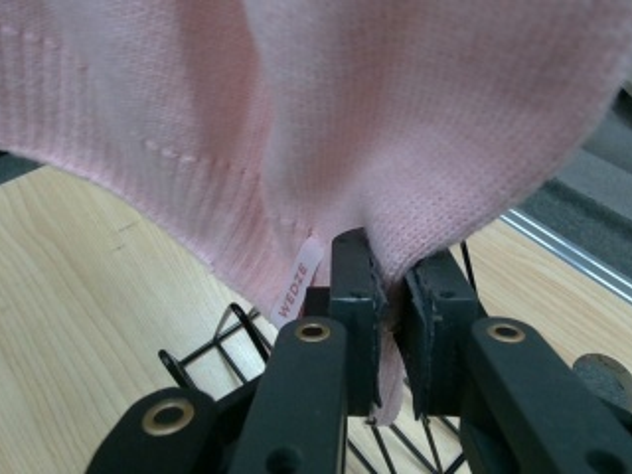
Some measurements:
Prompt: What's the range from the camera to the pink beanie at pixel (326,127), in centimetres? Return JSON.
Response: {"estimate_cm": 10.4}

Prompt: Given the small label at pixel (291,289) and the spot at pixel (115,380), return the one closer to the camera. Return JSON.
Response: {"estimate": "small label at pixel (291,289)"}

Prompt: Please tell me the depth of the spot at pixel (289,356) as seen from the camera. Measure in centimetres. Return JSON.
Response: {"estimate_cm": 6.5}

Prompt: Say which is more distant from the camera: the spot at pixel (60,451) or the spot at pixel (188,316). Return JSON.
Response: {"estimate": "spot at pixel (188,316)"}

